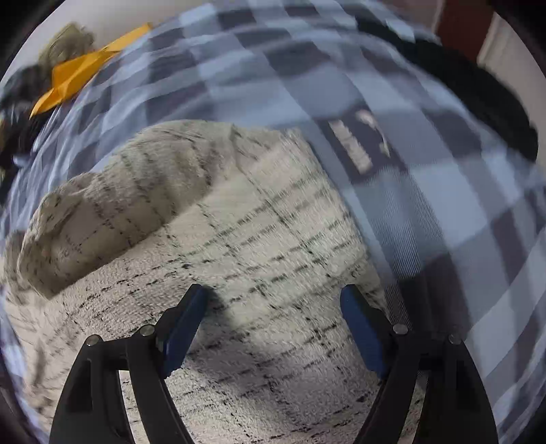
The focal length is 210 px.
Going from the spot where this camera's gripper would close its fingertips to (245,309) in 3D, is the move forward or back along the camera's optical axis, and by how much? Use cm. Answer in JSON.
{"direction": "back", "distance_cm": 2.8}

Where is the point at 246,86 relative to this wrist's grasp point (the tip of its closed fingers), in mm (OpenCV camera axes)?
(-25, -169, 26)

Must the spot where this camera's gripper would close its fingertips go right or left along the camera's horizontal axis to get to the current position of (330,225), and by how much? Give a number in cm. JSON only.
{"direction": "right", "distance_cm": 2.9}

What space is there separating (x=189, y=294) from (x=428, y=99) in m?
0.273

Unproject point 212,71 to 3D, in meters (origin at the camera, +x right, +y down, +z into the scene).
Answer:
(-0.065, -0.174, 0.169)

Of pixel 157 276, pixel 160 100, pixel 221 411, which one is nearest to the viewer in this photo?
pixel 221 411

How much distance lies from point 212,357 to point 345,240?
94 mm

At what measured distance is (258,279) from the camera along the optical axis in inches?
4.17

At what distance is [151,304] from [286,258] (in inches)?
3.22

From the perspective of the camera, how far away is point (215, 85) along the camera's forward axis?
16.1 centimetres

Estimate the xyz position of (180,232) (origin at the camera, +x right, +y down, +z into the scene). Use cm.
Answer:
(-5.6, -0.1, 11.9)

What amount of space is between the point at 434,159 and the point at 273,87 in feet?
0.476

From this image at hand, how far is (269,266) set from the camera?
0.108 metres

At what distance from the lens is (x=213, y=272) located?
0.356 ft

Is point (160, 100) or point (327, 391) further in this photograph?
point (160, 100)

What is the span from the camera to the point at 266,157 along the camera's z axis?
0.403ft

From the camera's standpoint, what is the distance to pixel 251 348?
0.094 m

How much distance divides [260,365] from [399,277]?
0.292ft

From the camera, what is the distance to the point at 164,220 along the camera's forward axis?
0.121 meters

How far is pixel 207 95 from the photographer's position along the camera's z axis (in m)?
0.157

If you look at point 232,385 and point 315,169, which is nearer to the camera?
point 232,385

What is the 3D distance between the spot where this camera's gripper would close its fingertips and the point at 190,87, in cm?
20.8

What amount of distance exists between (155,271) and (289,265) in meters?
0.079

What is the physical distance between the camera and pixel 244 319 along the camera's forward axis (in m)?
0.099

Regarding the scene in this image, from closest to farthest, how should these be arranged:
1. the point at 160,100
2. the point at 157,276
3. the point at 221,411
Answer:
the point at 221,411
the point at 157,276
the point at 160,100

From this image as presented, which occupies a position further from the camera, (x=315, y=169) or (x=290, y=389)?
(x=315, y=169)

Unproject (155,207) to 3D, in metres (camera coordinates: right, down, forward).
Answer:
(-0.075, -0.017, 0.119)
